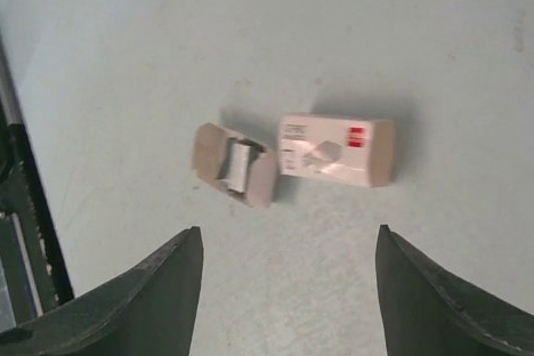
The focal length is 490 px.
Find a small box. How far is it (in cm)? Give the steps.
Location: (333, 148)
Endpoints: (334, 181), (338, 118)
Apparent size = sqrt((338 - 334)^2 + (181 - 118)^2) = 63 px
Real size: about 2.8 cm
Distance from the camera = focal length * real size / apparent size = 490 * 2.8 / 63 = 21.8 cm
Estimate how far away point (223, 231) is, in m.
0.307
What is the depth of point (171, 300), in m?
0.110
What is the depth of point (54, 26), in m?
0.460
